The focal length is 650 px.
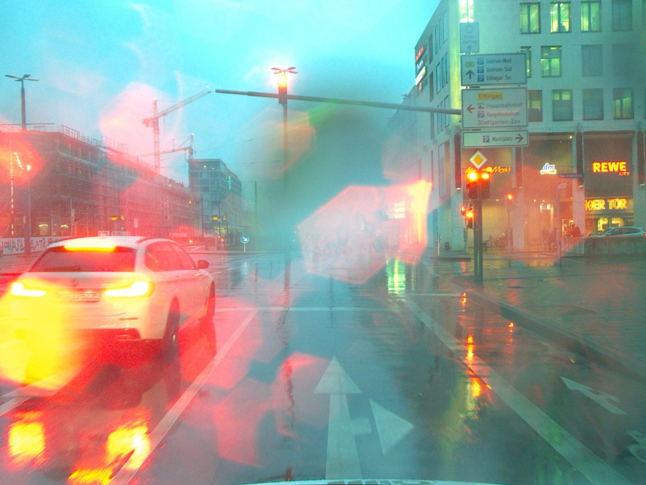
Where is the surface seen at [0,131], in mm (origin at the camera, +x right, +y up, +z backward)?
(-9753, 3181, -20053)

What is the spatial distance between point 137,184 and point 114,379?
7.16ft

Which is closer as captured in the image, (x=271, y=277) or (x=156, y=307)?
(x=156, y=307)

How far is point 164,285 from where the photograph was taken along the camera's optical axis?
833cm

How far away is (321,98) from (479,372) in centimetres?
1421

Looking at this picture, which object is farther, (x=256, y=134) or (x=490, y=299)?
(x=256, y=134)

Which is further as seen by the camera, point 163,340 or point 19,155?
point 19,155

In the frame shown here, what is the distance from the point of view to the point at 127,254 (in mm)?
7903

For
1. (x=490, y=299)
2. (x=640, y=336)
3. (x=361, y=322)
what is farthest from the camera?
(x=361, y=322)

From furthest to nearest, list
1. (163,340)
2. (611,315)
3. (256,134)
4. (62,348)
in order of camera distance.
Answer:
(256,134)
(611,315)
(163,340)
(62,348)

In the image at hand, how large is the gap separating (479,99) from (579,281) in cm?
608

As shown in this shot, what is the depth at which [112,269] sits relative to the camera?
25.4 ft

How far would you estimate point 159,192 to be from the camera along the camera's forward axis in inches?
312

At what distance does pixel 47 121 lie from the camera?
20.5 meters

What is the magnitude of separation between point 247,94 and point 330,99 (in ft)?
8.36

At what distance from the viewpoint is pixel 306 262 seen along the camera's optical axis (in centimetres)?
4961

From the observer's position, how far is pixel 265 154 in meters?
49.2

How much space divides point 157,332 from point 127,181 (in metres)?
1.75

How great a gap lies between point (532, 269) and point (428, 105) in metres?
5.85

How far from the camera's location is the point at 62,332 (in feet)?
25.1

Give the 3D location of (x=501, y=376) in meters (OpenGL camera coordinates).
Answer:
(1.99, -1.42, -7.21)

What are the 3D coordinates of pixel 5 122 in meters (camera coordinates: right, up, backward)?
(-9.60, 3.46, -20.07)

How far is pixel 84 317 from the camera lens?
25.3 feet
